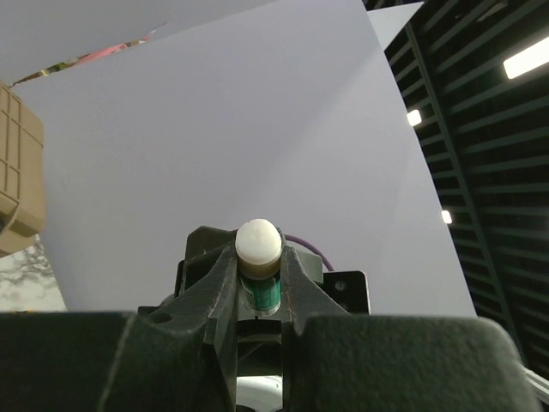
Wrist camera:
What's the fingertip-to-target distance if the target is the glue stick at (260, 288)? -> roughly 1.6 cm
